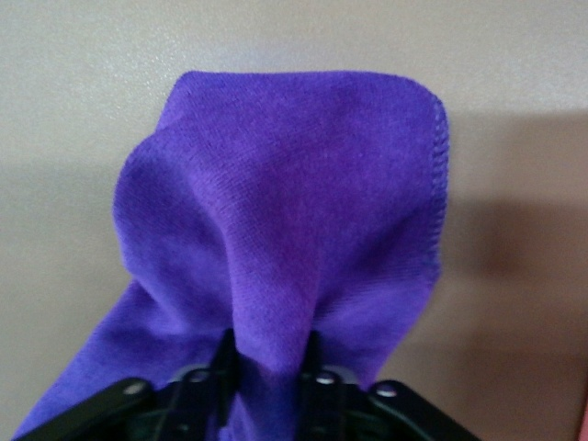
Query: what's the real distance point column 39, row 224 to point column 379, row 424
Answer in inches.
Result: roughly 6.2 inches
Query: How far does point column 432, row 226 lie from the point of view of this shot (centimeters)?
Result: roughly 14.0 centimeters
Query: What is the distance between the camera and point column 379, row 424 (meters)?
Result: roughly 0.103 meters
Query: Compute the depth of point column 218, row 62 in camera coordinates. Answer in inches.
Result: roughly 5.4 inches
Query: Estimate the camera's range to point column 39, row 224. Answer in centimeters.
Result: roughly 15.4 centimeters
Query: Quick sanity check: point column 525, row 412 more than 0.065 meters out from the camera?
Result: yes
